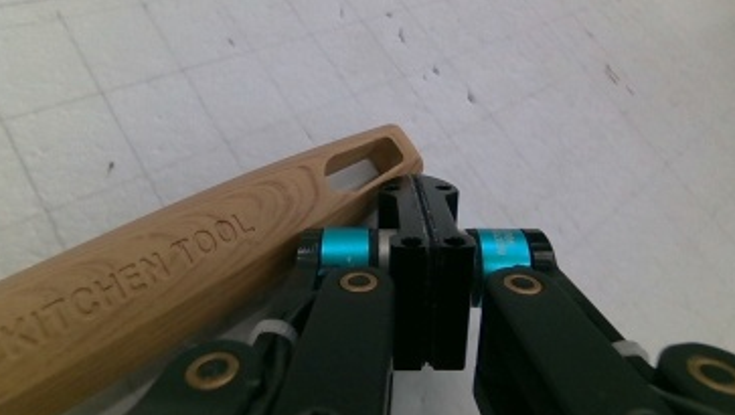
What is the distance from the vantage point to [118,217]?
0.305 ft

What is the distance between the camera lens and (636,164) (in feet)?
0.514

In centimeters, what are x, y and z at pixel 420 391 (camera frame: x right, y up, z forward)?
(1.2, -4.1, 9.9)

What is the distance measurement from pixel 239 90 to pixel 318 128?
23mm

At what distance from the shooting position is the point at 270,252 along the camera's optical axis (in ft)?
0.248

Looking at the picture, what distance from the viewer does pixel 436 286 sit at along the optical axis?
0.074 metres

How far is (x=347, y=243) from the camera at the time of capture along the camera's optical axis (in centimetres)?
7.8

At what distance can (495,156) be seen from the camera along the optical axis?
13.5 cm

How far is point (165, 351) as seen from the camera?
0.069 metres

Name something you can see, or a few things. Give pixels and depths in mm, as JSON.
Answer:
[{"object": "handle", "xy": [152, 278], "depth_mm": 65}]

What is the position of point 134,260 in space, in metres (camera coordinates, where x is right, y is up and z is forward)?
(-0.034, -0.008, 0.065)

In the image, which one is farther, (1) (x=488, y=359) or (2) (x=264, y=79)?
(2) (x=264, y=79)

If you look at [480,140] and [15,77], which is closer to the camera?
[15,77]

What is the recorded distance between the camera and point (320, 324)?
5.8cm

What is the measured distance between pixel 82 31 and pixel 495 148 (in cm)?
11.7

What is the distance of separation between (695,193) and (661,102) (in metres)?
0.042

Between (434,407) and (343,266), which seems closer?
(343,266)

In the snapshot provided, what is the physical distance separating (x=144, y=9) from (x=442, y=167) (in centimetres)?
9.2
